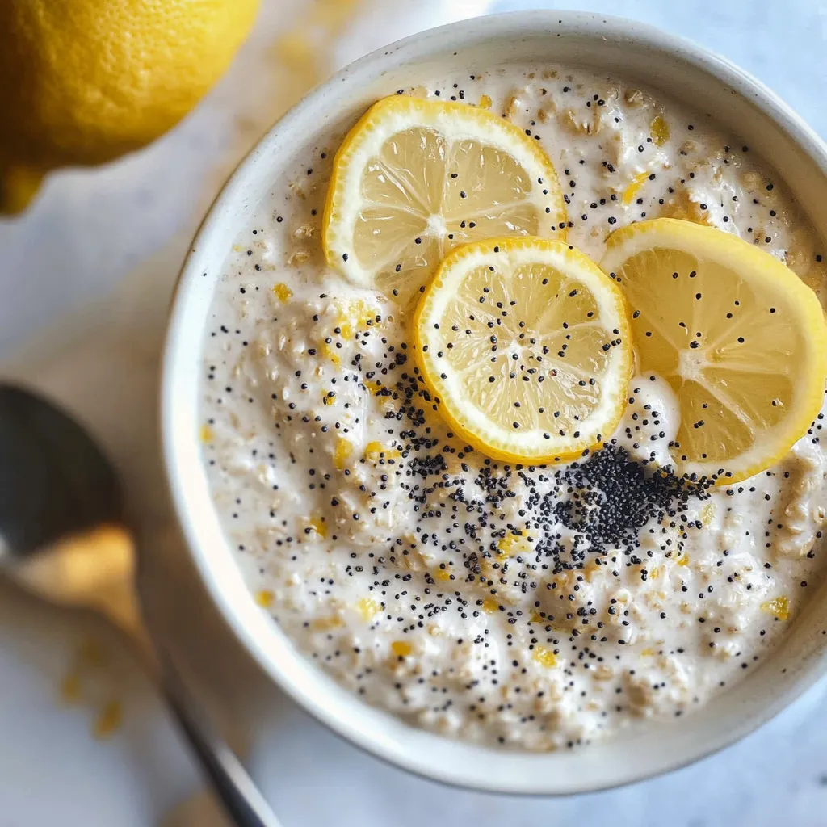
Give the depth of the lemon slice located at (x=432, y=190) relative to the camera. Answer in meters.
0.287 m
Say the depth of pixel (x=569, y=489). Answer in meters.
0.296 m
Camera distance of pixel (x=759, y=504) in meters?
0.299 m
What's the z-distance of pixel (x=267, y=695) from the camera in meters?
0.335 m
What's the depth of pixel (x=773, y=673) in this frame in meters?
0.301 m
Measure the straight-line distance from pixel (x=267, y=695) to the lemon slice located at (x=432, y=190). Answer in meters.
0.137 m
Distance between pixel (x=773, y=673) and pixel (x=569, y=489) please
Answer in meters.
0.064 m
